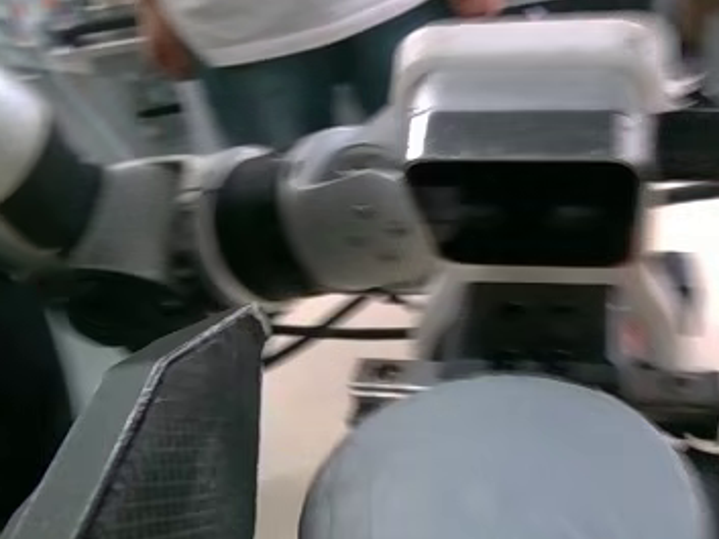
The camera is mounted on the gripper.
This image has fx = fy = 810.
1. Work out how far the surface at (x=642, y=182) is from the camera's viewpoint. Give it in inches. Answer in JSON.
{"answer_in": 5.0}
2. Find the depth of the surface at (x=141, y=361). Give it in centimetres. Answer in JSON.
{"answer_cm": 8.4}
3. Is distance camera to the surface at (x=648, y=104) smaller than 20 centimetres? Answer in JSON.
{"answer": true}
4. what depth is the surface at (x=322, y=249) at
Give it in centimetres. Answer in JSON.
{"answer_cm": 28.7}
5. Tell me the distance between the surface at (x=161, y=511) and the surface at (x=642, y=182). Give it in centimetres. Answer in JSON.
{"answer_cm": 9.1}
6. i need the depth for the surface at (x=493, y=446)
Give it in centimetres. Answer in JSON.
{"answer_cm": 9.3}
